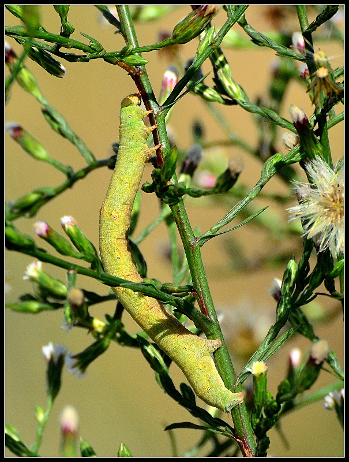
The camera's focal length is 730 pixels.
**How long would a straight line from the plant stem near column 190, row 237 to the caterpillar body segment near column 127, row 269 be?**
10mm

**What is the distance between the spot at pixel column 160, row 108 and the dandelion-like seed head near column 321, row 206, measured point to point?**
18mm

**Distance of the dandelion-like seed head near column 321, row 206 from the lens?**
71mm

